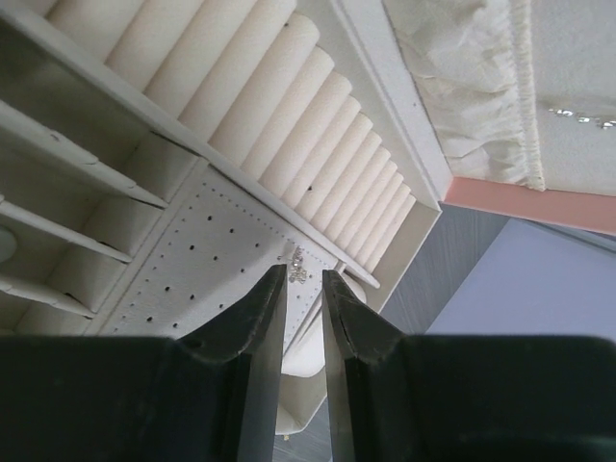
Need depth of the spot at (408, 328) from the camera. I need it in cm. About 54.3 centimetres from the camera.
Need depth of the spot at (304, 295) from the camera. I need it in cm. About 19.0 centimetres from the camera.
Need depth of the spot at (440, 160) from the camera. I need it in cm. About 22.1 centimetres from the camera.
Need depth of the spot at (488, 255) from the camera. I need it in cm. About 66.2 centimetres from the camera.
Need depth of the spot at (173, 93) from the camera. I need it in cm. About 11.3 centimetres from the camera.
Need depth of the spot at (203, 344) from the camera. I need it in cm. About 7.3 centimetres from the camera.
